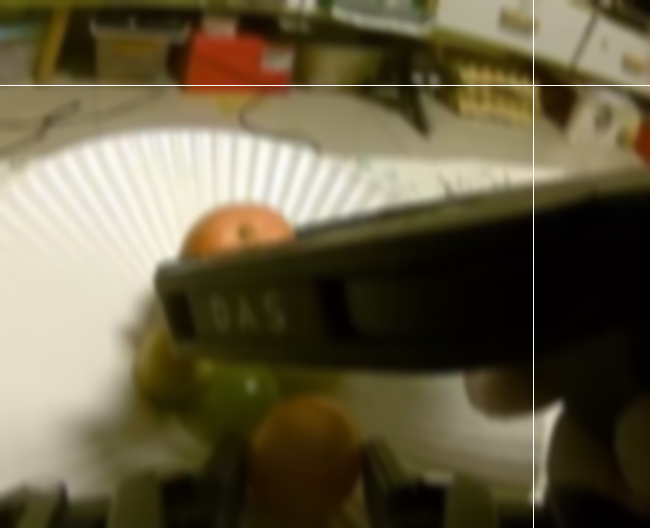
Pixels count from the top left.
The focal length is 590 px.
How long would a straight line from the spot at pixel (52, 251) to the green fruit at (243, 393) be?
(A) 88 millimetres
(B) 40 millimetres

(A) 88 millimetres

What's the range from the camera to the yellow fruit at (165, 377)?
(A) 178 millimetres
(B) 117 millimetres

(A) 178 millimetres

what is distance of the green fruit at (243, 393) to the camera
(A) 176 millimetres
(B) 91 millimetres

(A) 176 millimetres

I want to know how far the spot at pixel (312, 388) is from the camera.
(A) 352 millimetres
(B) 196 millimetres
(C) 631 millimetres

(B) 196 millimetres

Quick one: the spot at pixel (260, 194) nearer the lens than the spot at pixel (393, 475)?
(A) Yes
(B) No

(B) No

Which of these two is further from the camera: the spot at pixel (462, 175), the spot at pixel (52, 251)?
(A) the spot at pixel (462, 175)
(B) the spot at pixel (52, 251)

(A) the spot at pixel (462, 175)

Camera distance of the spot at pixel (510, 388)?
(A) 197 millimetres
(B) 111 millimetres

(B) 111 millimetres

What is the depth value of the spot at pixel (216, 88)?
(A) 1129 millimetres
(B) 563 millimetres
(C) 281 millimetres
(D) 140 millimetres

(A) 1129 millimetres

